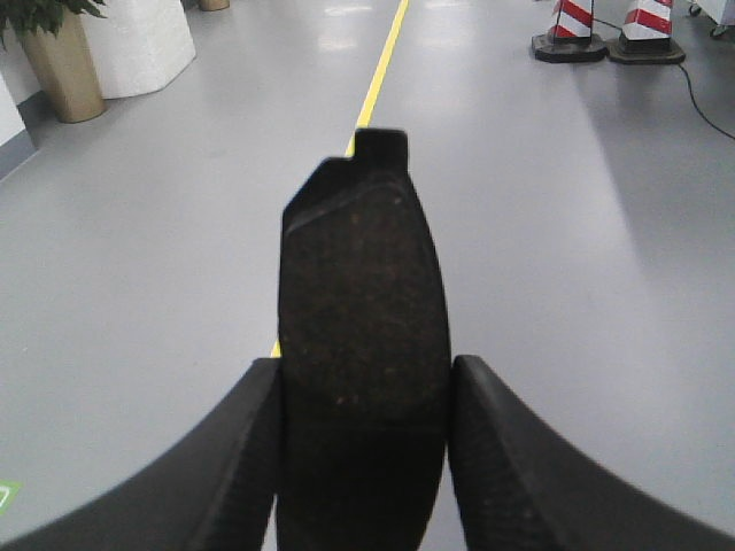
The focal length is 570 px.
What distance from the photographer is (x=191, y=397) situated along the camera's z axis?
1.416 m

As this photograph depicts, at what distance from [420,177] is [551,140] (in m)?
0.614

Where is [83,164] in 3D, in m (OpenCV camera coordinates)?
(-1.258, -0.415, 2.527)

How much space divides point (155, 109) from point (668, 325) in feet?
8.528

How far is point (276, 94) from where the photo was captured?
301.5 cm

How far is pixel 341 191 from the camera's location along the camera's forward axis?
123mm

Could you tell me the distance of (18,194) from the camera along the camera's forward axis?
2.357m

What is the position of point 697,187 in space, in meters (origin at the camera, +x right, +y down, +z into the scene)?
(1.166, -0.249, 2.009)

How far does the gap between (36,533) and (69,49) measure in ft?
10.358

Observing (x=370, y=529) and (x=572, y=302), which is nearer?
(x=370, y=529)

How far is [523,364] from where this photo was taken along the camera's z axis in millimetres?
1440

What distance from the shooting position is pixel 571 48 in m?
3.080

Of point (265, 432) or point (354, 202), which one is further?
point (354, 202)

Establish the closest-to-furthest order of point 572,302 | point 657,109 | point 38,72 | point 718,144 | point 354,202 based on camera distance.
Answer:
point 354,202 → point 572,302 → point 718,144 → point 657,109 → point 38,72

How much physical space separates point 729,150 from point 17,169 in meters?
2.983

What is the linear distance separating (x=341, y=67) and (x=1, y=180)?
1.821m

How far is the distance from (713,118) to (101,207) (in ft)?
8.354

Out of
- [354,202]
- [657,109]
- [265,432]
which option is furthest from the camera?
[657,109]

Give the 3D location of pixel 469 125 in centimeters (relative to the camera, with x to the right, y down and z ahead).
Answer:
(46.0, -59.7, 255.1)

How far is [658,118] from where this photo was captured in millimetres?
2450

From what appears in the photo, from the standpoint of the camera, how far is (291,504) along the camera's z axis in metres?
0.134

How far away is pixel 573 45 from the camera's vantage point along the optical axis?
310.9cm

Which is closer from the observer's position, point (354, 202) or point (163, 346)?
point (354, 202)
